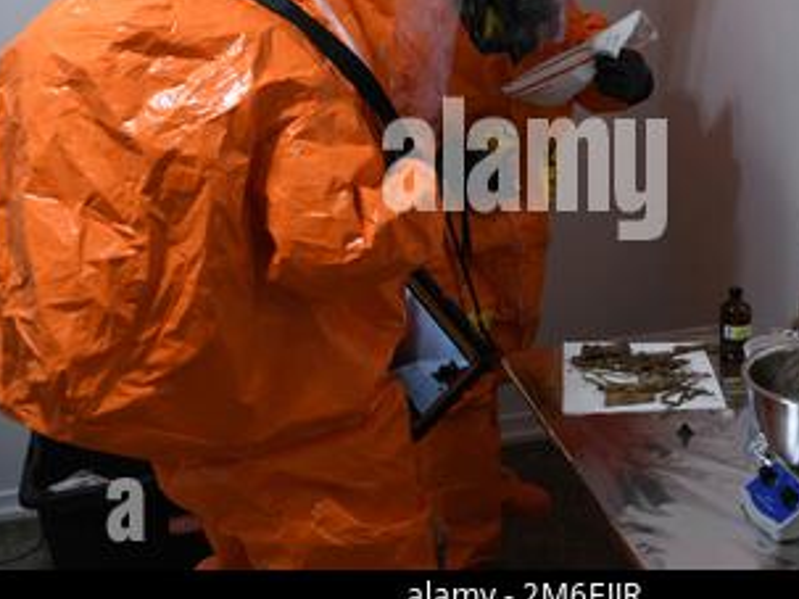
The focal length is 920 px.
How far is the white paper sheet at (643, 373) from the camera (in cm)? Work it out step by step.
Edges: (561, 378), (719, 378)
Physical size ≈ 26.6 cm
Size in pixels = 719 − 561 = 158 px
Depth = focal length × physical size ÷ size in pixels = 920 × 26.6 ÷ 158 = 154.9 cm
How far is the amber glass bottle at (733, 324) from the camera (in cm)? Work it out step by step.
Edges: (738, 286), (731, 363)
Physical size ≈ 13.9 cm
Size in pixels = √((738 − 731)² + (363 − 286)²) = 77 px
Depth = focal length × physical size ÷ size in pixels = 920 × 13.9 ÷ 77 = 166.1 cm
